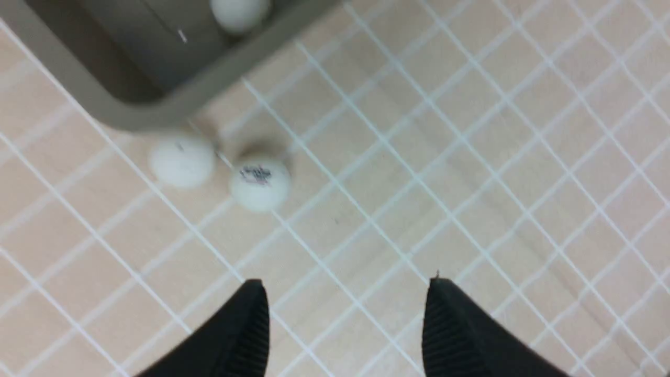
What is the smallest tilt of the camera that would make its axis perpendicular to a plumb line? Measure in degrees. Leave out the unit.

81

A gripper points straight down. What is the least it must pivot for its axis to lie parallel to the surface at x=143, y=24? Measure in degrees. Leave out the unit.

88

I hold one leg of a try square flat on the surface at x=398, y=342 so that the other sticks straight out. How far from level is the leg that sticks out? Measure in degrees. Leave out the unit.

90

